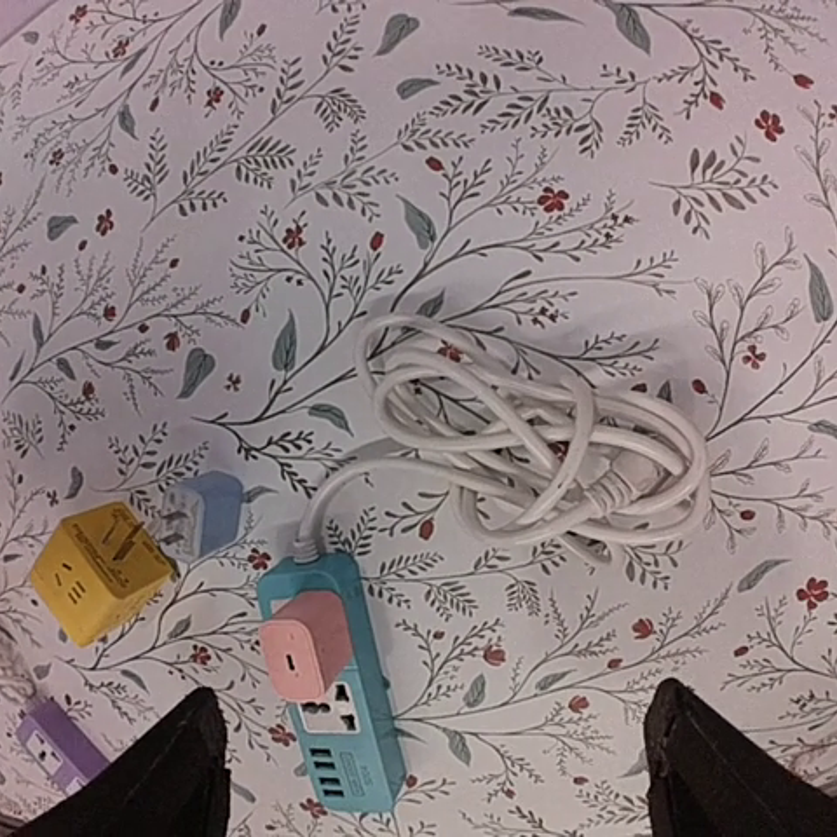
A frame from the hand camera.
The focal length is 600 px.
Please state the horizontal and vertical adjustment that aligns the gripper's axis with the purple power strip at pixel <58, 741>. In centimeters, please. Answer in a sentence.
In the tool frame, pointing the fingers straight at the purple power strip at pixel <58, 741> calls for a shift of 29.1 cm to the left and 29.5 cm down.

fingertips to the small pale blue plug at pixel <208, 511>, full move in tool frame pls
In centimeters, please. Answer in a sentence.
Using the gripper's own axes, the move from the fingertips to the small pale blue plug at pixel <208, 511> is 11.4 cm to the left, 8.1 cm down and 18.2 cm forward.

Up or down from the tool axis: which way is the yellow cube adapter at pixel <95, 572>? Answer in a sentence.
In the gripper frame, the vertical direction toward the yellow cube adapter at pixel <95, 572> is down.

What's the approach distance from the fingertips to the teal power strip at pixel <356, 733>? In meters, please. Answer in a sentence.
In the gripper's forward direction, the gap from the tips to the teal power strip at pixel <356, 733> measures 0.131 m.

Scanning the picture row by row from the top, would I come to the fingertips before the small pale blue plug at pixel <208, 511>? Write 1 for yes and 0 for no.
0.

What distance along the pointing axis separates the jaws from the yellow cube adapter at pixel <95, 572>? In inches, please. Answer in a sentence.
The gripper's remaining advance to be level with the yellow cube adapter at pixel <95, 572> is 6.4 in.

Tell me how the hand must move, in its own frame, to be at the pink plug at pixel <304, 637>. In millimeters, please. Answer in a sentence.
Using the gripper's own axes, the move from the fingertips to the pink plug at pixel <304, 637> is 55 mm to the left, 105 mm down and 121 mm forward.

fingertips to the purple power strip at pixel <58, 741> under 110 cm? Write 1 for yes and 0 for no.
1

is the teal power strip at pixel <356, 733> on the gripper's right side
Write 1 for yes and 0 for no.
0

